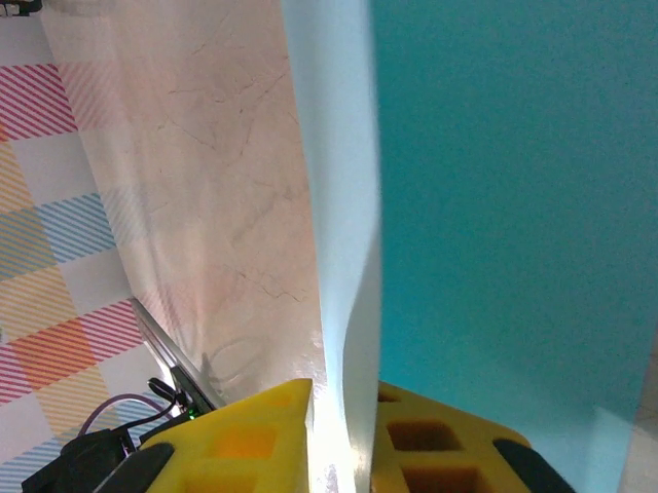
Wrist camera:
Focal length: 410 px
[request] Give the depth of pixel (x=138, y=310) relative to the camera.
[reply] roughly 60.6 cm
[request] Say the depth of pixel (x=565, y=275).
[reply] roughly 8.0 cm
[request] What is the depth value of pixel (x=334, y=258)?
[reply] roughly 14.3 cm
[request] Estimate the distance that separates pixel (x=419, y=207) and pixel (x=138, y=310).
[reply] roughly 59.7 cm
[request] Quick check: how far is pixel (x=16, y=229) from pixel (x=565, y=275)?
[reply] roughly 65.3 cm
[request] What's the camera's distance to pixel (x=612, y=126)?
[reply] roughly 6.6 cm
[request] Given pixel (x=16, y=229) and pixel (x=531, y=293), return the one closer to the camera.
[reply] pixel (x=531, y=293)
